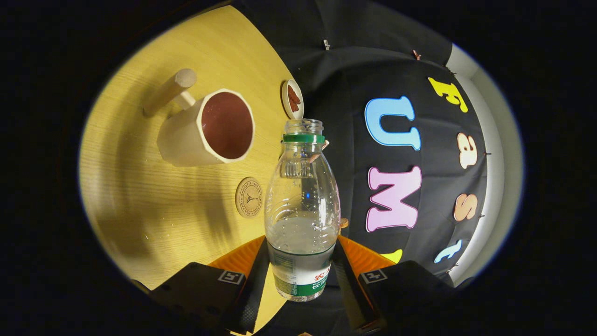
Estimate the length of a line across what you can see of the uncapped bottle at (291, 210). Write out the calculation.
Physical size ≈ 5.5 cm
Endpoints: (264, 211), (340, 209)
Size in the image = √((340 - 264)² + (211 - 209)²) = 76 px
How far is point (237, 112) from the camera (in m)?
0.152
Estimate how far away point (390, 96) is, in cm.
61.7
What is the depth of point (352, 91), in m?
0.680
